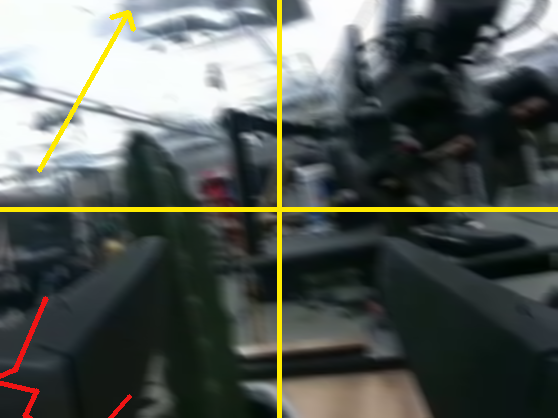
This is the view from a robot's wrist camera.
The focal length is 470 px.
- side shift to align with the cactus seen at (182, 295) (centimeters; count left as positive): +4.7
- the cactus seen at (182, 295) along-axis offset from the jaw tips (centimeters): 19.4
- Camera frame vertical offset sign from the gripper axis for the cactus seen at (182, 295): down
